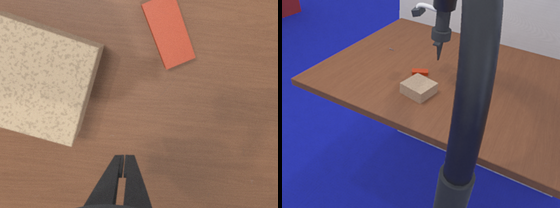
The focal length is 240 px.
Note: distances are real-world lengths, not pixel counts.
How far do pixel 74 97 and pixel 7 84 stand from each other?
5.7 cm

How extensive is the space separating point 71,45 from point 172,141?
0.492 feet

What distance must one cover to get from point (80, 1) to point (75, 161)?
0.558ft

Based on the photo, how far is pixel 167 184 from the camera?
28.7cm

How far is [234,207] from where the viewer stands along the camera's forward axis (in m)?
0.301

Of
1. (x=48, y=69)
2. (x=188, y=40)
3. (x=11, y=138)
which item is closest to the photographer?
(x=48, y=69)

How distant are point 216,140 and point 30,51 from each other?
20.9 cm

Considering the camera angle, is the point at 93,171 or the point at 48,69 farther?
the point at 93,171

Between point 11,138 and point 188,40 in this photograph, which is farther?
point 11,138

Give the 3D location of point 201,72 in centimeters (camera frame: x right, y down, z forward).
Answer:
(6.5, -3.3, 24.7)

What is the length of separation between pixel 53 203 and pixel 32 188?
31 millimetres

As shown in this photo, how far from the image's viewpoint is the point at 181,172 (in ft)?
0.928

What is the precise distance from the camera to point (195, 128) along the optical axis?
26.6 cm

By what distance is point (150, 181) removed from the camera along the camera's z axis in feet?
0.936

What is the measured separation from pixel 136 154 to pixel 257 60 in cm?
16.4

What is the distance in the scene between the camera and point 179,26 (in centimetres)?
21.8

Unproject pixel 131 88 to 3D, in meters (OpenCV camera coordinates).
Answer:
(-0.008, -0.016, 0.250)

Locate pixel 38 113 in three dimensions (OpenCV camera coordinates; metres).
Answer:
(-0.088, 0.008, 0.212)

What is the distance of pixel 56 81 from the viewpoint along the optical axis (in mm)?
204

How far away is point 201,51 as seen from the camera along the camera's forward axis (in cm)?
24.0

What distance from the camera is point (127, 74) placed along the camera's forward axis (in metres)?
0.245

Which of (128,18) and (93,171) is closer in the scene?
(128,18)

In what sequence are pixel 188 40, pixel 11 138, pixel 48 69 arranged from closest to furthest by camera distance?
pixel 48 69 → pixel 188 40 → pixel 11 138
